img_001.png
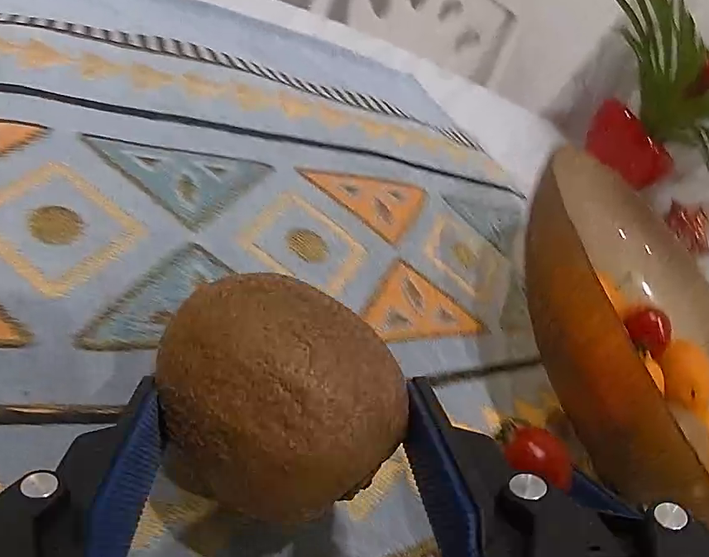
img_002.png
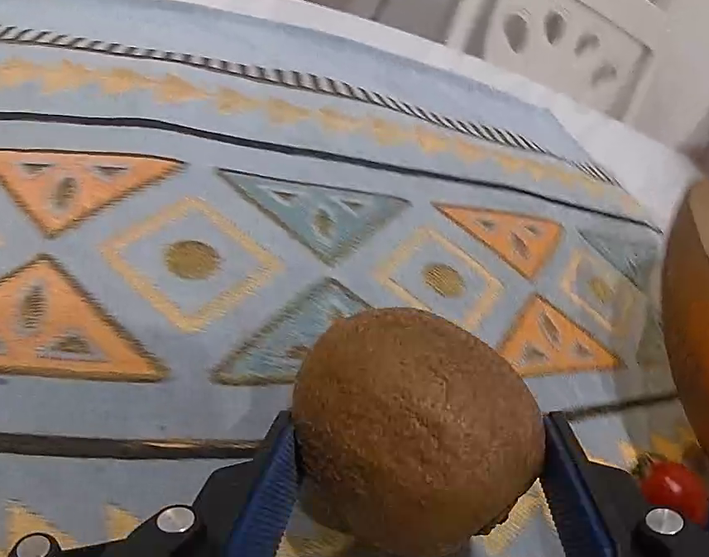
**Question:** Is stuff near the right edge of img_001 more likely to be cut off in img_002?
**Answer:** Yes.

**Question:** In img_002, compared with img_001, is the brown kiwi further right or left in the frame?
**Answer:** Right.

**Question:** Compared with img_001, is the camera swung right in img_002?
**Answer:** No.

